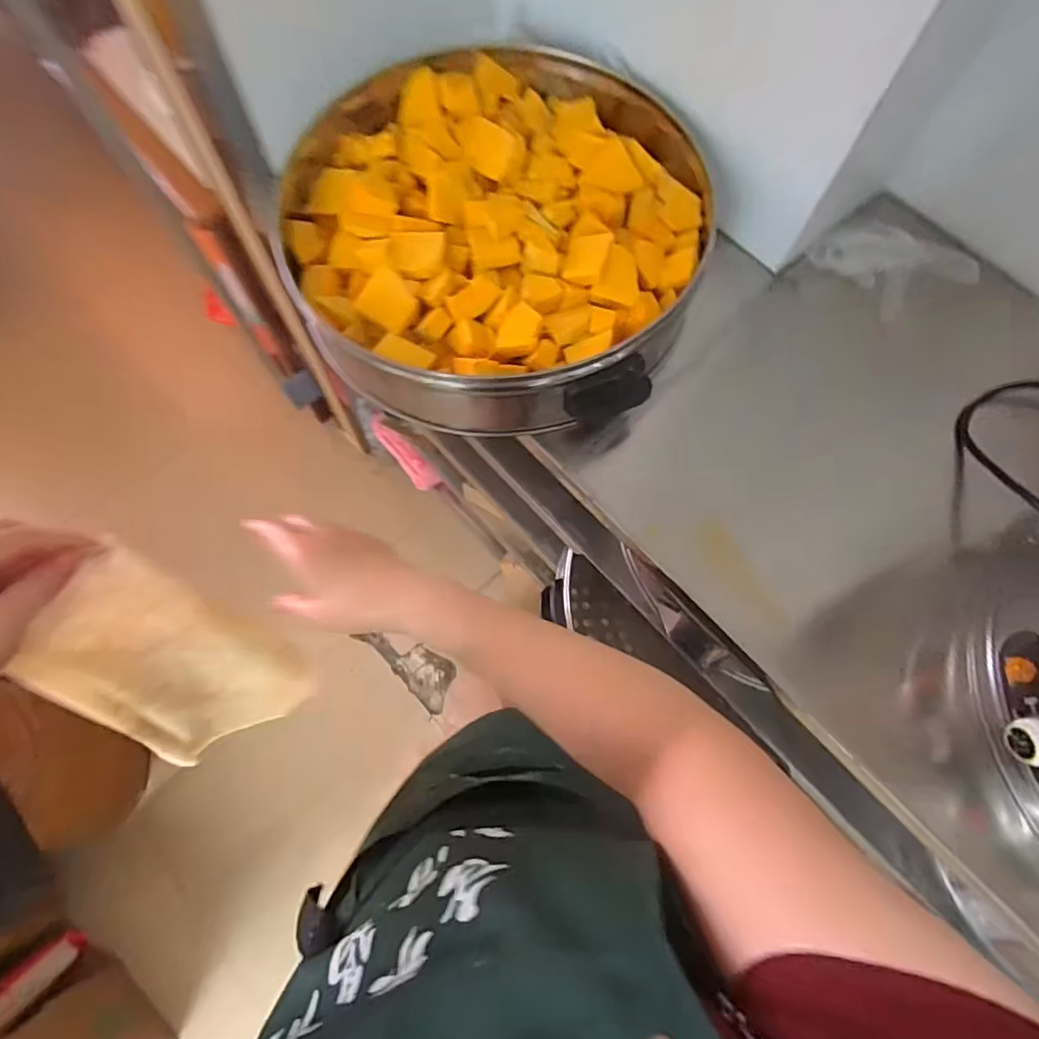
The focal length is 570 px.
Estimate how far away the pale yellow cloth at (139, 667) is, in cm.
51.4
